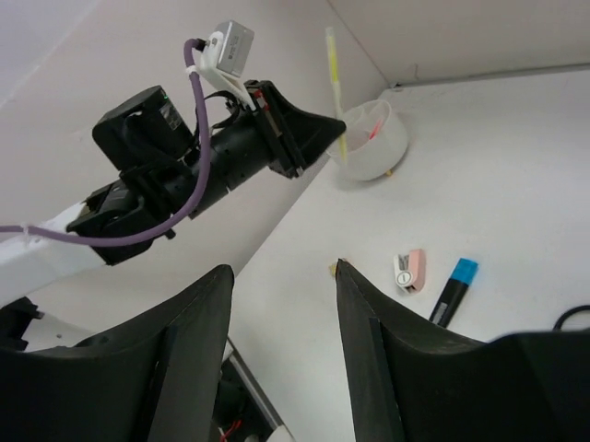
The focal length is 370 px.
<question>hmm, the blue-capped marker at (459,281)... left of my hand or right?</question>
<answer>Right</answer>
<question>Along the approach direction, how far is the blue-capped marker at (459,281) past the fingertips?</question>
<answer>~6.2 in</answer>
